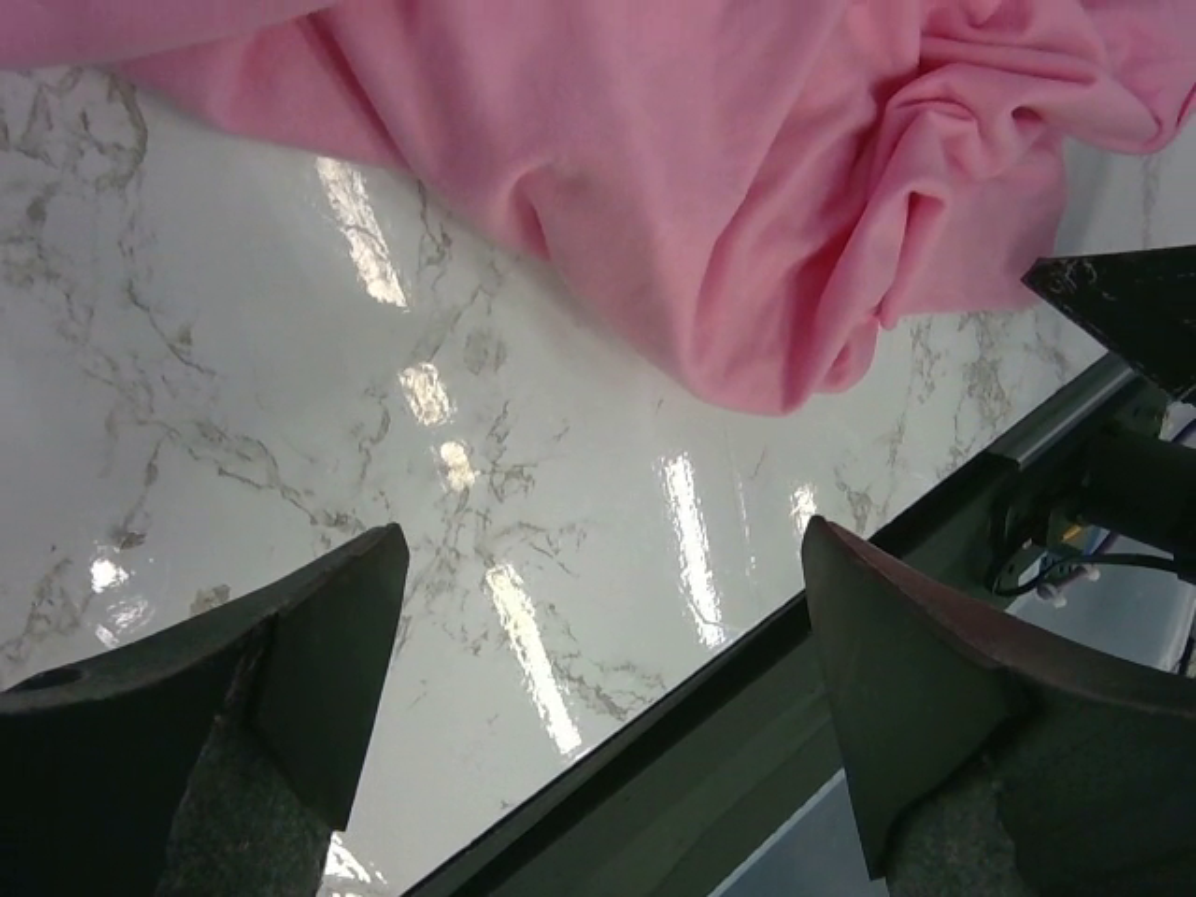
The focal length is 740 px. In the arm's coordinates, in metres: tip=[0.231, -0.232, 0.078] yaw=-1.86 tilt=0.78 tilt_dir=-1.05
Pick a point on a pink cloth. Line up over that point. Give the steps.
Pink cloth: pixel (757, 178)
Going straight down, the gripper lands at: (457, 448)
Error right in the image ≈ 0.095 m
Error up in the image ≈ 0.071 m
Image right, in the arm's axes = (cos(yaw), sin(yaw)) = (cos(-1.86), sin(-1.86)) = (-0.285, -0.958)
Image up, in the arm's axes = (-sin(yaw), cos(yaw)) = (0.958, -0.285)
Move = error right · image right + error up · image up = 0.095 · (-0.285, -0.958) + 0.071 · (0.958, -0.285) = (0.041, -0.111) m
New position = tip + move = (0.231, -0.232) + (0.041, -0.111) = (0.272, -0.343) m
Length of the move = √(0.041² + (-0.111)²) = 0.118 m
Lined up to begin with (within 0.02 m)? 0.118 ≥ 0.02, so no
